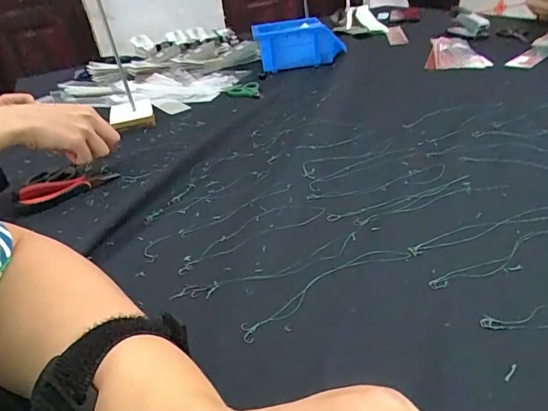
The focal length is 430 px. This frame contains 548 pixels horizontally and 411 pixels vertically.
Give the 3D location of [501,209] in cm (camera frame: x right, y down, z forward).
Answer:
(20.4, 0.4, 38.4)

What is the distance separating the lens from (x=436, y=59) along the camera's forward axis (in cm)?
84.6

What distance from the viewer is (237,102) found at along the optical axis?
741 mm

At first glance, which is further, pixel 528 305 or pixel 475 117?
pixel 475 117

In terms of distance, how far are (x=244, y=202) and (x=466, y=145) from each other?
269mm

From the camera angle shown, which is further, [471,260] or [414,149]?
[414,149]

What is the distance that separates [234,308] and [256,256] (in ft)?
0.192

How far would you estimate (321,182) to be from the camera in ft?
1.542

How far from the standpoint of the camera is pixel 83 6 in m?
1.982

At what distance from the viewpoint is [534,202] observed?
1.277ft

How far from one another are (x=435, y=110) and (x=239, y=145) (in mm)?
277

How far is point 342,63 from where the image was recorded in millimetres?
862

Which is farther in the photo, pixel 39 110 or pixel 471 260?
pixel 39 110

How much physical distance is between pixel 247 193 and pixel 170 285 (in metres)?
0.144

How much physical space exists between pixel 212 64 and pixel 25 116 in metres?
0.541

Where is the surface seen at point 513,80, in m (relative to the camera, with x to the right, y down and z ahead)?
(0.381, -0.199, 0.682)

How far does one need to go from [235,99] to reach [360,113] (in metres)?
0.262

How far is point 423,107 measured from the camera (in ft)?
1.979

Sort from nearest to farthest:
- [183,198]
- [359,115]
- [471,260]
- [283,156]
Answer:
1. [471,260]
2. [183,198]
3. [283,156]
4. [359,115]

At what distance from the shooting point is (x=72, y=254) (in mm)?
280

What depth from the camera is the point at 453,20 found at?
3.140 feet

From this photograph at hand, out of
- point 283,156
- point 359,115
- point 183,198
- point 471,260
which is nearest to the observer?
point 471,260

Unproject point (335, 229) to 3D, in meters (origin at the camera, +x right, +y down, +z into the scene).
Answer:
(0.056, 0.022, 0.392)
